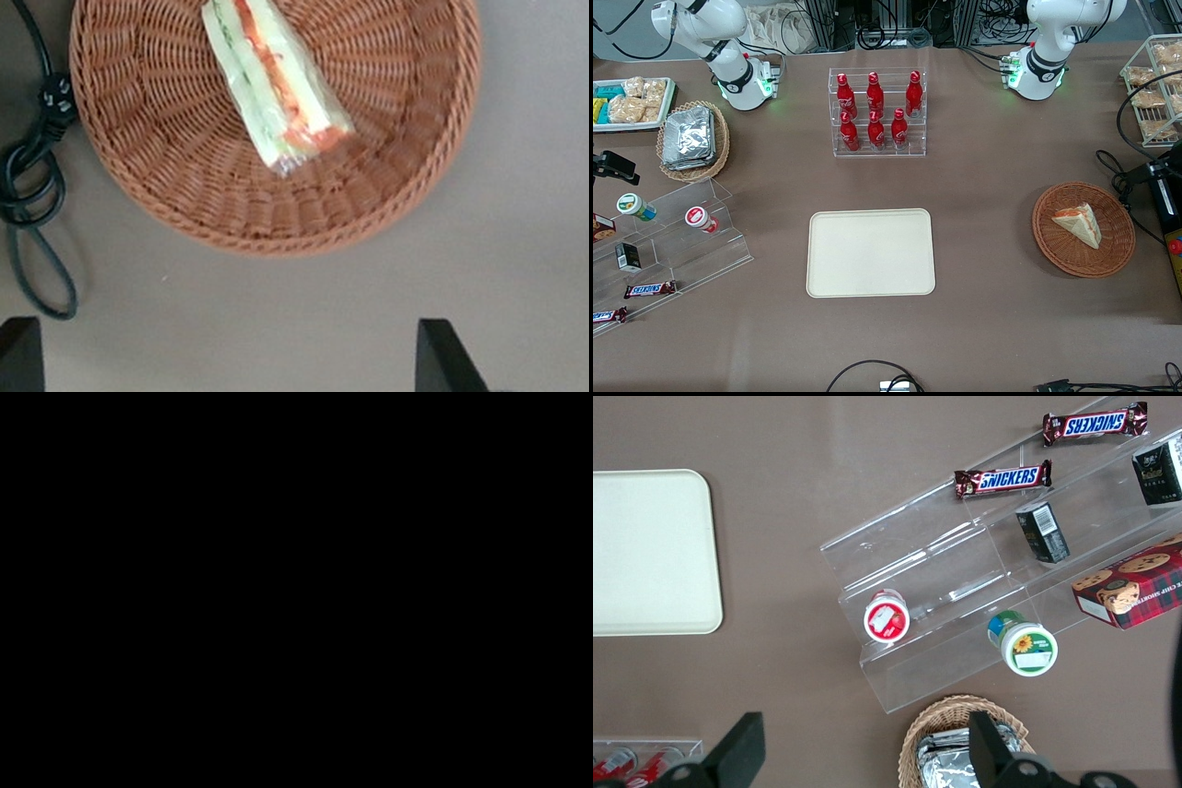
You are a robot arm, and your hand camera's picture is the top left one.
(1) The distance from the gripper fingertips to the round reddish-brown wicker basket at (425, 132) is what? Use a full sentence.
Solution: Right now, the round reddish-brown wicker basket at (425, 132) is 33.7 cm from the gripper tips.
